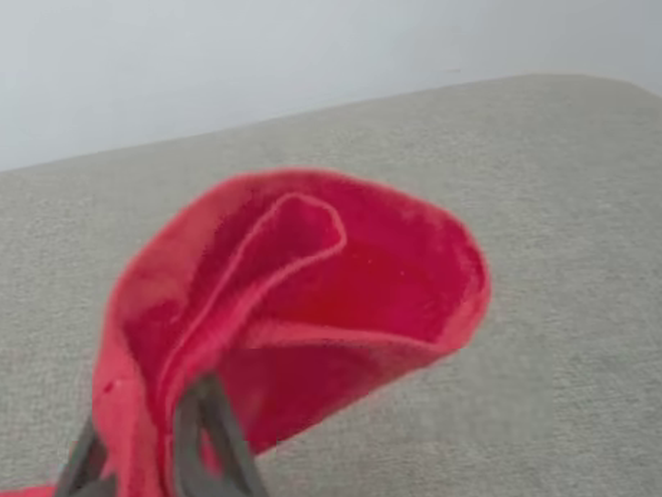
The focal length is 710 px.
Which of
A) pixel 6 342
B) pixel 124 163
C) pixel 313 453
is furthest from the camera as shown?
pixel 124 163

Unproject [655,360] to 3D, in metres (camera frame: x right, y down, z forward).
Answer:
(0.106, 0.038, 0.255)

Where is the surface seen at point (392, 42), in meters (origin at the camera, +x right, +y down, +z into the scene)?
(0.041, -0.148, 0.566)

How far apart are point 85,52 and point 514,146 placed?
317mm

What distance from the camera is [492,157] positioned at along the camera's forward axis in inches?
14.80

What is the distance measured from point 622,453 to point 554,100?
262mm

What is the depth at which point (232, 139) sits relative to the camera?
1.364ft

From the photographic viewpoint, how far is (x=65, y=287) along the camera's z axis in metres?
0.292

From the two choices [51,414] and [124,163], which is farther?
[124,163]

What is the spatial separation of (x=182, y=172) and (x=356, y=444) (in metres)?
0.205

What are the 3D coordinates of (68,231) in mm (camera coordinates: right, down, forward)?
(-125, -10, 331)

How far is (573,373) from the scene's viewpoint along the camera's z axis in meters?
0.249

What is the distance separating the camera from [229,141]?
1.351ft

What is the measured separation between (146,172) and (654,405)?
0.859 feet

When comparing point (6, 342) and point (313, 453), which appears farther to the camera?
point (6, 342)

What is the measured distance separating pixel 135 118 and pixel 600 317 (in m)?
0.397

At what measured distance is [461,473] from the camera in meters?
0.215

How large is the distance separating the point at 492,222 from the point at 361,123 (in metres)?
0.126

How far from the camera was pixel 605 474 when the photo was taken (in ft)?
0.708

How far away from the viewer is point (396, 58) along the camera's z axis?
572 millimetres

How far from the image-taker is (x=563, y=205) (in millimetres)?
336

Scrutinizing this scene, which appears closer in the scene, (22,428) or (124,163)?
(22,428)

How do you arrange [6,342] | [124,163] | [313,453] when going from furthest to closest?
[124,163] > [6,342] > [313,453]
